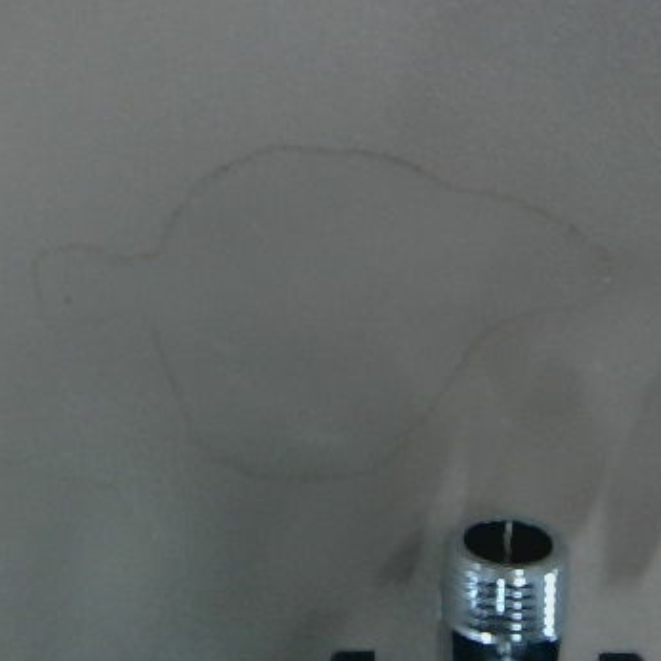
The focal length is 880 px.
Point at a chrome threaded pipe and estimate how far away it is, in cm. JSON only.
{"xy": [505, 572], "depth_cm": 14.5}
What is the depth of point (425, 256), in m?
0.166
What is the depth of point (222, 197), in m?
0.165
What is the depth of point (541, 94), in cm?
15.9
